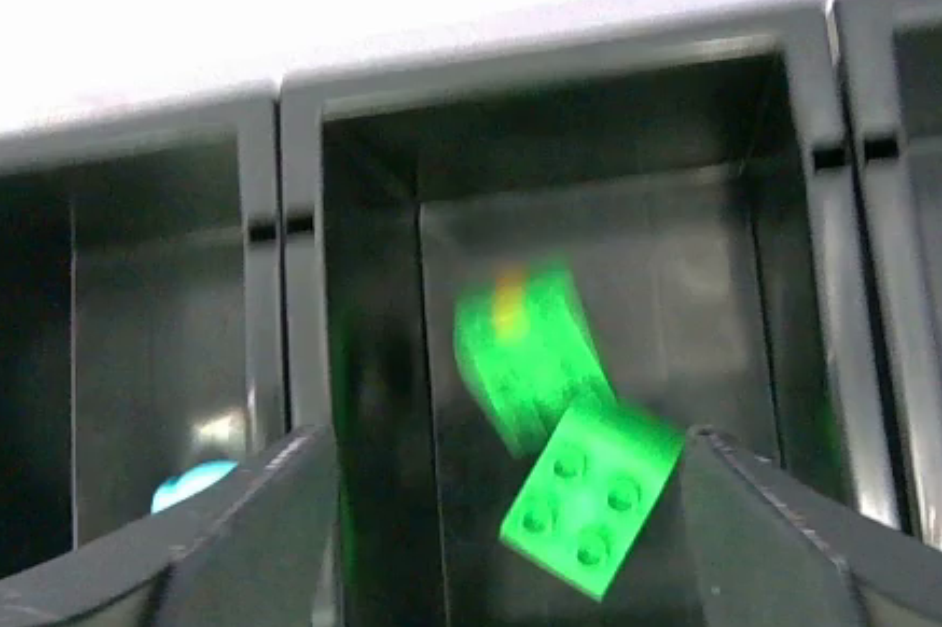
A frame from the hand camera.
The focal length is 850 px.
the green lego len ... 2 inches
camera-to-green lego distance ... 9 inches
